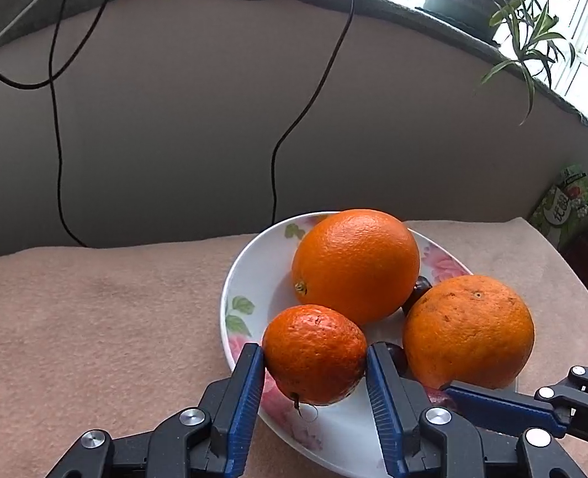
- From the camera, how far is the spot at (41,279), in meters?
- Approx. 0.170 metres.
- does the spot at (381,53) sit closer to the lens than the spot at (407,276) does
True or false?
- False.
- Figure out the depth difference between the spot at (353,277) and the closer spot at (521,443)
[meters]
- Approx. 0.106 metres.
